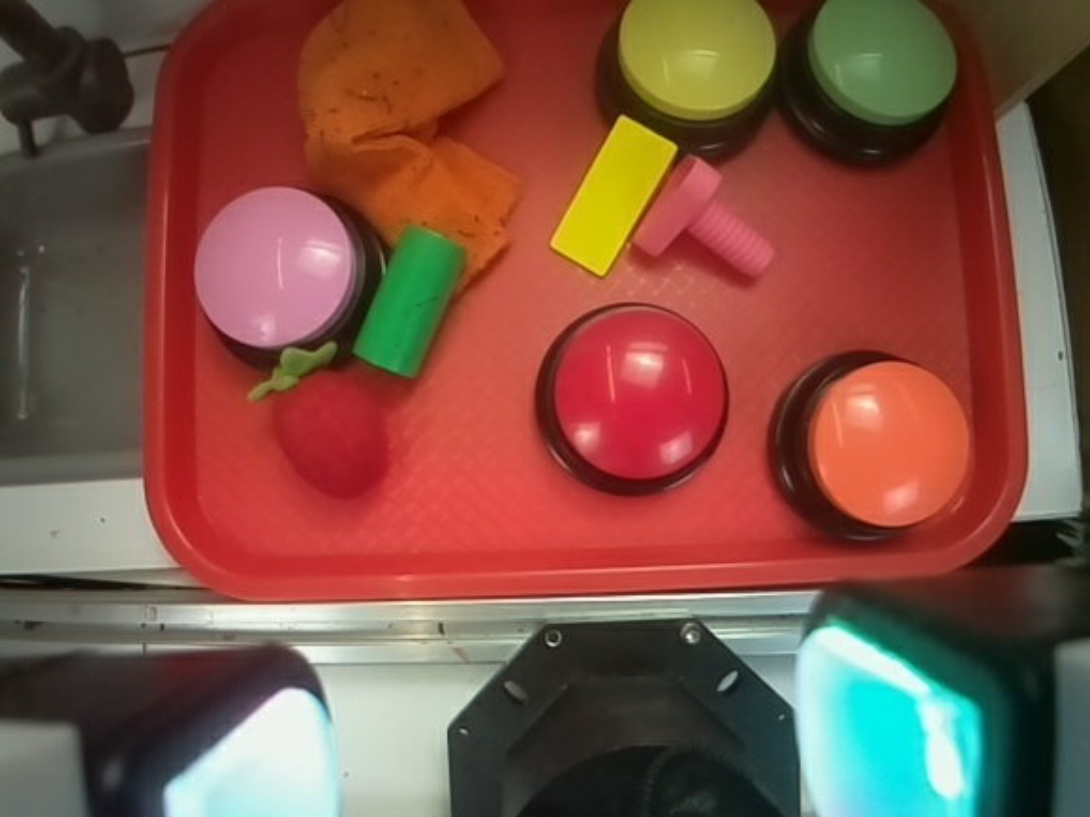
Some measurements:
In this image, is the red button narrower than 50 mm?
no
How far is the strawberry @ (331, 434) located from the red button @ (636, 395)? No need to be exact. Reply in plain English.
My estimate is 123 mm.
Give me the depth of the strawberry. No need to be exact. Reply in plain English.
Depth: 244 mm.
